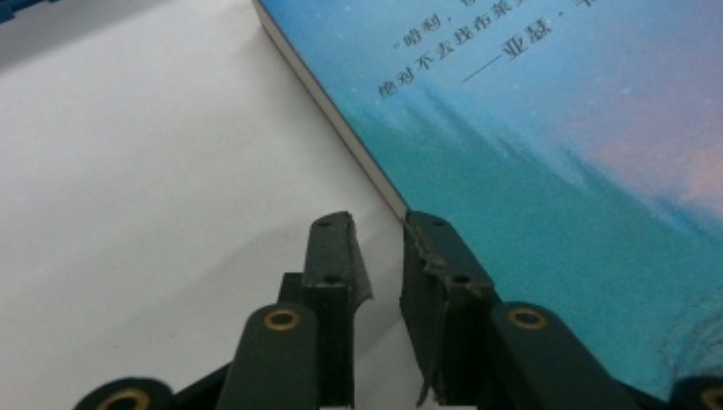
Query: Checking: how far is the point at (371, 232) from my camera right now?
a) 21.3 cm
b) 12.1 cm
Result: b
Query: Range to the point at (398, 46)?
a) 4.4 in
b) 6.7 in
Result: a
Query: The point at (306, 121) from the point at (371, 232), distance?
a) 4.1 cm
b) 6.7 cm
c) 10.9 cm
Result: a
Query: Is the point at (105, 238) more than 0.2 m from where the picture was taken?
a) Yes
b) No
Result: b
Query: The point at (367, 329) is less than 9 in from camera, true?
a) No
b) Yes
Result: b
